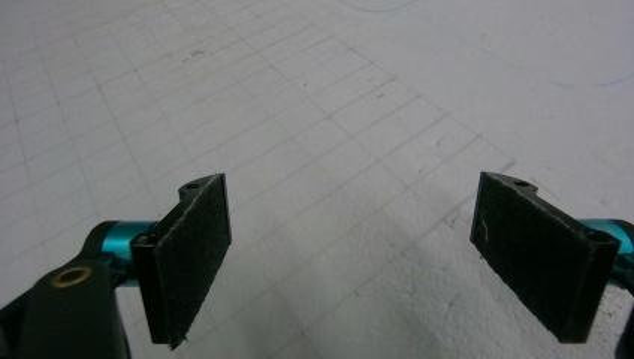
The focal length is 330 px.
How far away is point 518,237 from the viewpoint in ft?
0.265

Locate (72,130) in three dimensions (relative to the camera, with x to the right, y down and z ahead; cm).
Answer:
(-13.9, -2.7, 18.3)

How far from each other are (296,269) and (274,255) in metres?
0.011

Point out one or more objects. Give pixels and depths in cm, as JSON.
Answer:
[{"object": "white gridded mat", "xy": [314, 112], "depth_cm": 17.6}]

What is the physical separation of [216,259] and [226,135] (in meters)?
0.094

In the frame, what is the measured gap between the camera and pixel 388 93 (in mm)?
180

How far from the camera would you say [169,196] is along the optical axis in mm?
151

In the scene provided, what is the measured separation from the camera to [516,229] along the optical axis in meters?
0.082

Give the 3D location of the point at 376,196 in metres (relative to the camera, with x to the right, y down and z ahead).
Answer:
(0.026, 0.008, 0.142)

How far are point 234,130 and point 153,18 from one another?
0.151 metres

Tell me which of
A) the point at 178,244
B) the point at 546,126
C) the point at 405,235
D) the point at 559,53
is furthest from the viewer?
the point at 559,53

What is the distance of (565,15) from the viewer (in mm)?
210

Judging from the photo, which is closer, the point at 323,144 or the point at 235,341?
the point at 235,341

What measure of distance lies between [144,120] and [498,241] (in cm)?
18.2

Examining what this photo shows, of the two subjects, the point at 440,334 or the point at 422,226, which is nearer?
the point at 440,334

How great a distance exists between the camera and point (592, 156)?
146mm

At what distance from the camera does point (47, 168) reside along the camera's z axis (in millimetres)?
168

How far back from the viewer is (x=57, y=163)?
6.66 inches
